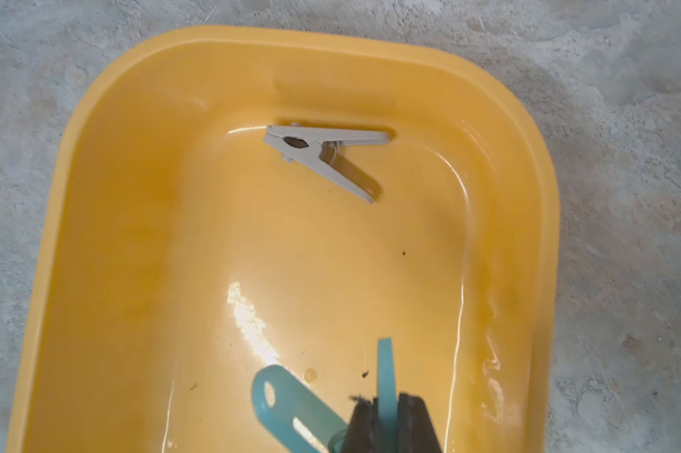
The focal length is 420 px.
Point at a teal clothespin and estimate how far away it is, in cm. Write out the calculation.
Pixel: (292, 411)
Endpoints: (279, 442), (320, 399)
Apparent size = √((320 − 279)² + (442 − 399)²) = 59 px
Physical size ≈ 2.5 cm
Depth = focal length × physical size ÷ apparent size = 420 × 2.5 ÷ 59 = 17.8 cm
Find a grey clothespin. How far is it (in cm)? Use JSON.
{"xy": [325, 153], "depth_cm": 19.4}
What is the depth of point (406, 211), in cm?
19.3
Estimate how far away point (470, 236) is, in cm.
19.2
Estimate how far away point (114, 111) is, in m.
0.146
